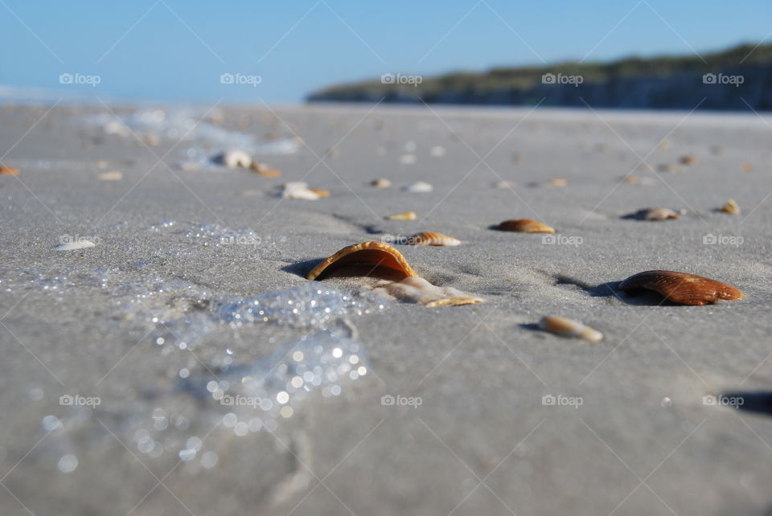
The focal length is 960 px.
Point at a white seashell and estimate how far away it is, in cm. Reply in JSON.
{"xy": [425, 292], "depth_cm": 38.9}
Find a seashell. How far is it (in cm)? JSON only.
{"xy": [682, 287], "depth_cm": 39.7}
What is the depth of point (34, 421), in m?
0.290
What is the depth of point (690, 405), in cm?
30.9
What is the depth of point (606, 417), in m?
0.302
